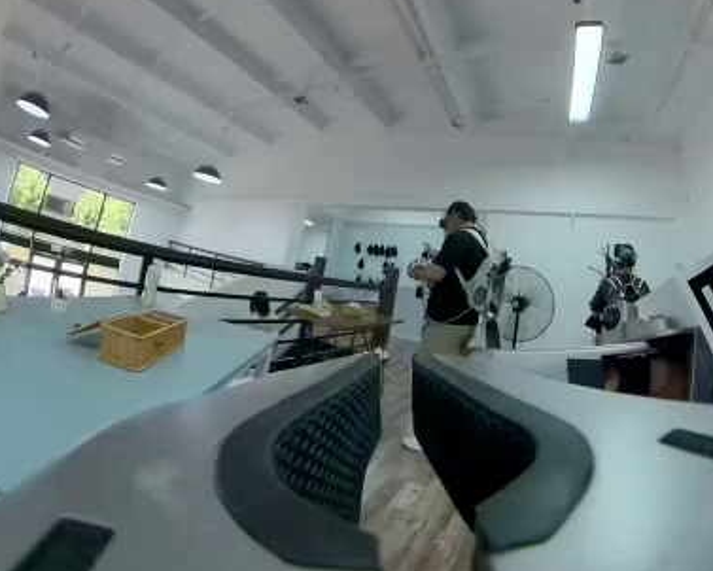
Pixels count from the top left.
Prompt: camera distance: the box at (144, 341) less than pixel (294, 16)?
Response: yes

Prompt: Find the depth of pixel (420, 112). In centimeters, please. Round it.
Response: Maybe 343 cm.

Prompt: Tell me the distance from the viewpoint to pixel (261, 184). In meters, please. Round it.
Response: Roughly 5.21 m from the viewpoint.

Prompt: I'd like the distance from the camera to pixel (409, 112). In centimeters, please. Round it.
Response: I'd estimate 351 cm.

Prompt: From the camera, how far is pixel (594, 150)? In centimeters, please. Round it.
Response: 248 cm or so.

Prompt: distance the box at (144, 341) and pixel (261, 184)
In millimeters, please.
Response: Just about 5199 mm.

